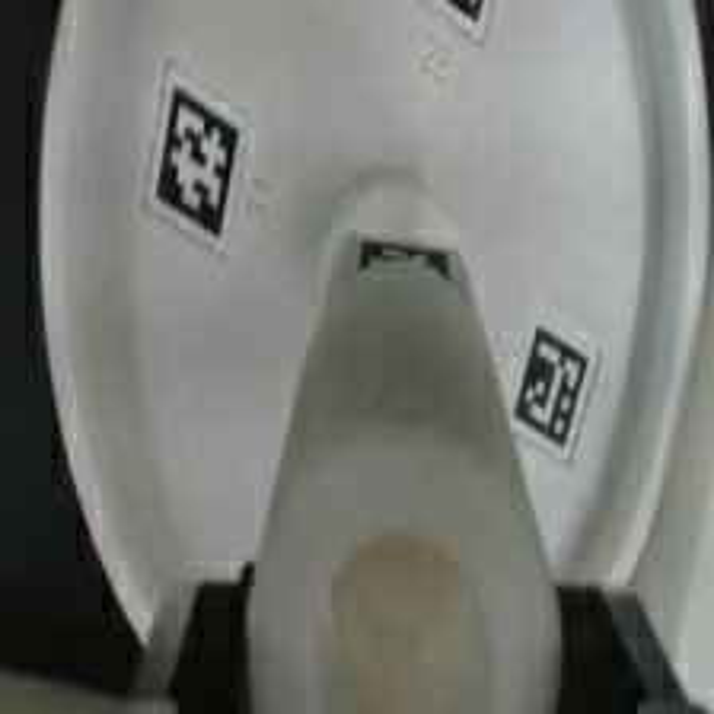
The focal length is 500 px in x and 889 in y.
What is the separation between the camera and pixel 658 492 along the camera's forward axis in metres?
0.170

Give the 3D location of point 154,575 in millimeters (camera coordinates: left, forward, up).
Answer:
(67, 164, -41)

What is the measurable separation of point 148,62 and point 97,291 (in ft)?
0.137

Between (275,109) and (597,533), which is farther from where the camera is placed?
(597,533)

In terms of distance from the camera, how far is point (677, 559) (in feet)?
0.551

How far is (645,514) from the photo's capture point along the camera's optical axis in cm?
17.1

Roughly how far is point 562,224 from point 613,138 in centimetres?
2.2

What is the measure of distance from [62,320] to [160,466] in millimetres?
40

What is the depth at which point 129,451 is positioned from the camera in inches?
6.36

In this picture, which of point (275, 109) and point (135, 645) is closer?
point (275, 109)

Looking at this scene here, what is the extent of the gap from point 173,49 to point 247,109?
0.023 meters

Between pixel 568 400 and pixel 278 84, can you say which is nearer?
pixel 278 84

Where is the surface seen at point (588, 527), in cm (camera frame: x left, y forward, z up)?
(-8.2, 18.3, -3.6)

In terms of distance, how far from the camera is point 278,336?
0.165 meters

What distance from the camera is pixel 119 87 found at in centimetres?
14.9

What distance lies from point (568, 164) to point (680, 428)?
0.205 feet

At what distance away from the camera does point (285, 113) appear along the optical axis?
0.510ft

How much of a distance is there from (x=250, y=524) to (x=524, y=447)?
0.097m

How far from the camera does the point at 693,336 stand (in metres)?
0.165

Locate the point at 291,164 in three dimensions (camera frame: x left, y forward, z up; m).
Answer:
(0.022, 0.158, 0.033)

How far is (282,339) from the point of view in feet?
0.542
